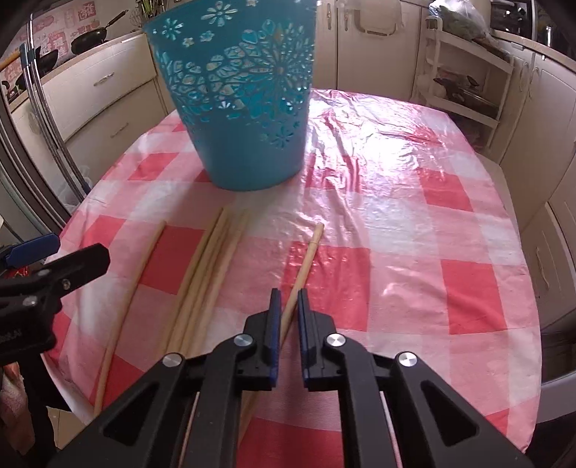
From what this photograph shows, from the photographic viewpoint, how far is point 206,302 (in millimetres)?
131

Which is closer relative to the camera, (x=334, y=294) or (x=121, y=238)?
(x=334, y=294)

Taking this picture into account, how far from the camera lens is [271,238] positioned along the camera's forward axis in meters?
0.160

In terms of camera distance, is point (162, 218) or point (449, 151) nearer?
point (162, 218)

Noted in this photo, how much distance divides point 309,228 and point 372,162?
0.343 feet

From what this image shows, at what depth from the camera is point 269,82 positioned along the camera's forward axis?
12.1 cm

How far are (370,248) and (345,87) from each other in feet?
3.537

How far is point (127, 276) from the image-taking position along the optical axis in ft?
0.475

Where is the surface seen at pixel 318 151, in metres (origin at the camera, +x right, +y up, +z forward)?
(0.032, 0.085, 0.224)

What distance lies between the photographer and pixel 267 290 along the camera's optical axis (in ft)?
0.443

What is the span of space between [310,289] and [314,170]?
0.382 ft

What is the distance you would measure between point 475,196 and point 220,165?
9.60 inches

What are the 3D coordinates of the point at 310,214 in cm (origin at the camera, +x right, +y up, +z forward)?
(1.7, 1.5, 17.1)

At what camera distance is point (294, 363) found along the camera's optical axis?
10.6cm

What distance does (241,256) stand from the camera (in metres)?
0.152

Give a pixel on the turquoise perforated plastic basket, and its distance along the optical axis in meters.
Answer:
[241,99], 0.125 meters

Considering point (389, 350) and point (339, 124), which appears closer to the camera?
point (389, 350)

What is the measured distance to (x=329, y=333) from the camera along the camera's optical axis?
0.084m
